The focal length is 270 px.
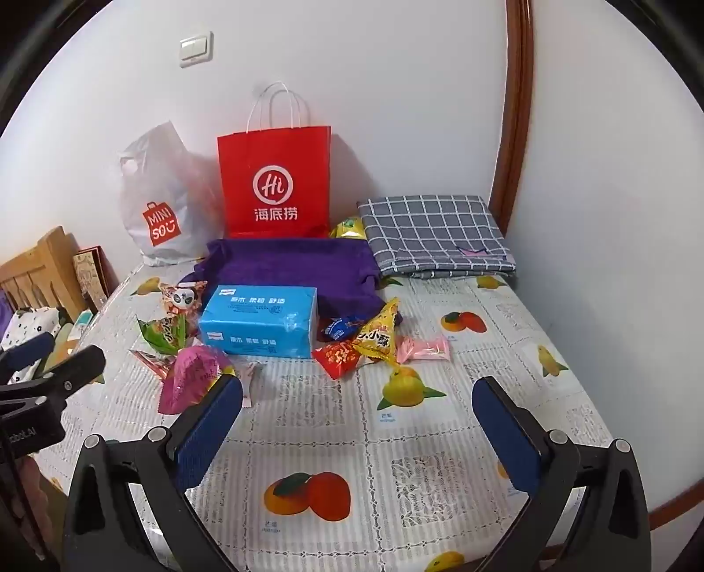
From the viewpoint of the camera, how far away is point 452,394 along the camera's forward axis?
12.18 inches

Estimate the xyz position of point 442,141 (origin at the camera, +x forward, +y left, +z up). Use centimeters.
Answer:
(57.5, -21.3, 39.6)

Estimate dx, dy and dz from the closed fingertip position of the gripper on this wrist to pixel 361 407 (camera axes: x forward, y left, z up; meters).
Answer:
(0.165, -0.004, -0.087)

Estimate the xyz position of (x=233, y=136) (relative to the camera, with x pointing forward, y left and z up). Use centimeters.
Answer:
(42.3, 24.4, 32.0)

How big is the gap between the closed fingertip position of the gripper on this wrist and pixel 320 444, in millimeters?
174

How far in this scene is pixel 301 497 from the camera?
0.669 ft

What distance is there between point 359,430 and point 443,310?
25.4 cm

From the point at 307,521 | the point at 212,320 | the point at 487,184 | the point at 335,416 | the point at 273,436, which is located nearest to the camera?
the point at 307,521

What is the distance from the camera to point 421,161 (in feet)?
1.983

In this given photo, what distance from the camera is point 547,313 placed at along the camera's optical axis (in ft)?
1.780

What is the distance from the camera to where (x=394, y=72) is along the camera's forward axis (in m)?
0.457

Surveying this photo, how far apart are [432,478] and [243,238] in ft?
1.861

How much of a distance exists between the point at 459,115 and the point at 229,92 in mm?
558

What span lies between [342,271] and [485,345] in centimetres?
29.5

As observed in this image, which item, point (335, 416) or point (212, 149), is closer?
point (335, 416)

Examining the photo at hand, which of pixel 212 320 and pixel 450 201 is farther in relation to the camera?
pixel 450 201

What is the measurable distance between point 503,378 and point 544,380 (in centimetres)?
7.1

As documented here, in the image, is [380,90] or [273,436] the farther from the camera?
[380,90]

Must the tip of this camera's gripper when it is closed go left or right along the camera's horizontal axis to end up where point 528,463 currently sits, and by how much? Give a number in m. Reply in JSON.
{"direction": "right", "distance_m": 0.048}

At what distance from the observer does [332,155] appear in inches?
22.73

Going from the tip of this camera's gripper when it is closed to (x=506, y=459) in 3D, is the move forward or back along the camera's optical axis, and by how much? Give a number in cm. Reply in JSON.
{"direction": "back", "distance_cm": 6.1}

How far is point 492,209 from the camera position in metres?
0.676

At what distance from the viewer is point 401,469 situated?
0.233 metres

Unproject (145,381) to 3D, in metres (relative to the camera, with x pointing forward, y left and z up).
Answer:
(0.284, 0.299, -0.116)

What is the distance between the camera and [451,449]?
0.250 metres

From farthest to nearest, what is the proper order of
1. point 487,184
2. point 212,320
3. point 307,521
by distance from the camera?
1. point 487,184
2. point 212,320
3. point 307,521

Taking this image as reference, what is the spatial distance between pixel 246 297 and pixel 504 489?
0.397m
